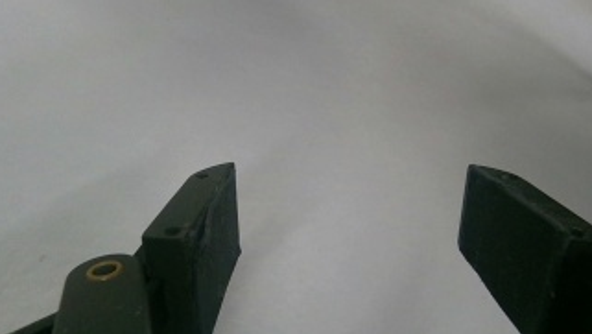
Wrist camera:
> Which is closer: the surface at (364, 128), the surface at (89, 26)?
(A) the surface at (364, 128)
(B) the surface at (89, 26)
B
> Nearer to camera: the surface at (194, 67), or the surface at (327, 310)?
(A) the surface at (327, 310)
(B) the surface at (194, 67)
A
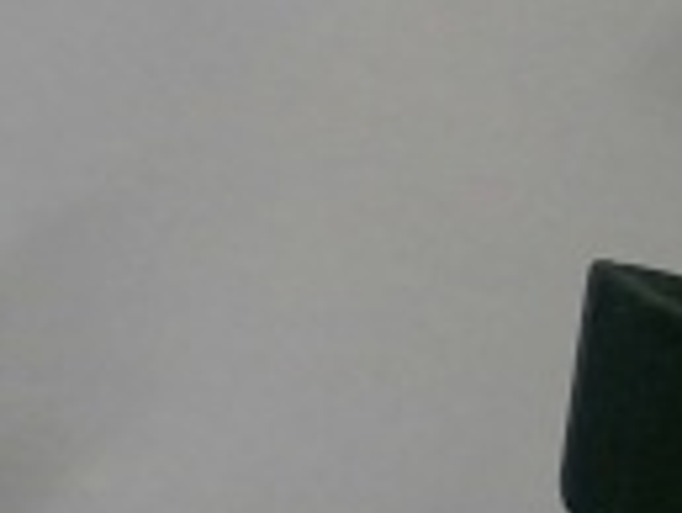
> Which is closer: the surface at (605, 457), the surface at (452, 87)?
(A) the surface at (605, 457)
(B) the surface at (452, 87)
A
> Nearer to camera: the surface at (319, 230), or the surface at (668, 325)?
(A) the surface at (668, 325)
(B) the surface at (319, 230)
A
